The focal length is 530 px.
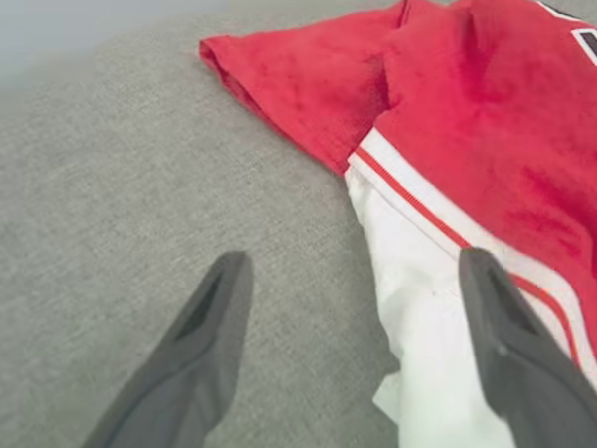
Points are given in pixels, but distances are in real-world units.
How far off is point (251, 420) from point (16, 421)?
0.075 m

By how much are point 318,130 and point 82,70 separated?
143 millimetres

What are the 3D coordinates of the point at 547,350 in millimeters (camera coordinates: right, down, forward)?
(36, 19, 75)

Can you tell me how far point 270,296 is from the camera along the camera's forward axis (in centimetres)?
21.2

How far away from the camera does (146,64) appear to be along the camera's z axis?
0.303 meters

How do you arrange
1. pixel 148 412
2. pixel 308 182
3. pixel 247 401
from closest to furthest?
pixel 148 412 < pixel 247 401 < pixel 308 182

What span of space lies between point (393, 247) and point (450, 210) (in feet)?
0.089

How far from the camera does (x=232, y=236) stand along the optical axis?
8.98 inches

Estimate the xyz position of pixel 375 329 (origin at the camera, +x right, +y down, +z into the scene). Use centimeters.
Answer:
(2.9, 4.1, 20.5)

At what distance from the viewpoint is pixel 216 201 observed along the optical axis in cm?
24.0

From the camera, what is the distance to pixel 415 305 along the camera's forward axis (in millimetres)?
189

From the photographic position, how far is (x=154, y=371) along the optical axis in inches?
3.16

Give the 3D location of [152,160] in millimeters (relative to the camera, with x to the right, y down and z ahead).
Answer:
(-68, -30, 255)

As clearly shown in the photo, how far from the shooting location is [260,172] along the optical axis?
0.250 metres

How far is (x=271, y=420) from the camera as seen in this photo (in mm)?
186

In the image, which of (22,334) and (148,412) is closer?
(148,412)

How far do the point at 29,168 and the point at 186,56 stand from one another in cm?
10.6

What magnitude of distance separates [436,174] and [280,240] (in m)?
0.071

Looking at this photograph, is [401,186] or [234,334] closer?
[234,334]

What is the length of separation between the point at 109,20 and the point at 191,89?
25.4cm

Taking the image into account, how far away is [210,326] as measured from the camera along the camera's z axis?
0.290 feet

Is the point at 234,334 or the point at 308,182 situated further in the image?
the point at 308,182

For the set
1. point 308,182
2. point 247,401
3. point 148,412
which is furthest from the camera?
point 308,182
